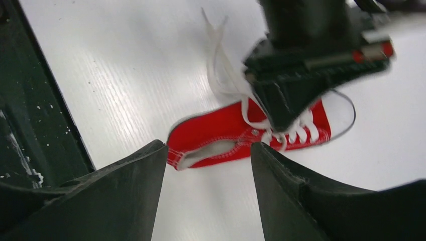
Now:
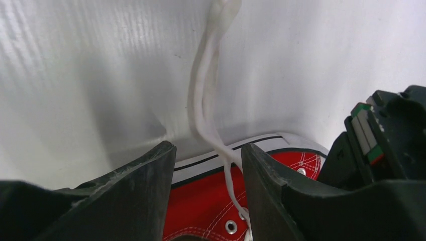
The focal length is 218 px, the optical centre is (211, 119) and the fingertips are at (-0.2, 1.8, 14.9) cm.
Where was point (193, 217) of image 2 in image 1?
[226, 129]
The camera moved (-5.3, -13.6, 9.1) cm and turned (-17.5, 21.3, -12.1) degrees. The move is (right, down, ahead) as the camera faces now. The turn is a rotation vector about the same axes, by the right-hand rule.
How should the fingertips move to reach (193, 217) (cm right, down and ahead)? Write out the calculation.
In image 1: (226, 129)
Lens distortion: small
Corrected for the turn = (226, 129) rotated by (17.5, -21.3, 12.1) degrees = (147, 54)
Parallax in y = 54 - 217 = -163 px
Pixels from centre = 54 - 119 = -65 px
Depth = (focal length * move down - pixels from centre * move ahead) / parallax = (218 * (-13.6) - (-65) * 9.1) / (-163) = (-2964.8 - (-591.5)) / (-163) = -2373.3 / (-163) = 14.6 cm
Right of the camera = (x - centre x) * depth / focal length = (193 - 211) * 14.6 / 218 = -1.2 cm
Down from the camera = (y - centre y) * depth / focal length = (217 - 119) * 14.6 / 218 = 6.6 cm
Offset = (right, down, depth) - fingertips = (-1.2, 6.6, 14.6) - (-0.2, 1.8, 14.9) = (-1.0, 4.8, -0.3) cm
If I closed now, would that point be between the fingertips? no
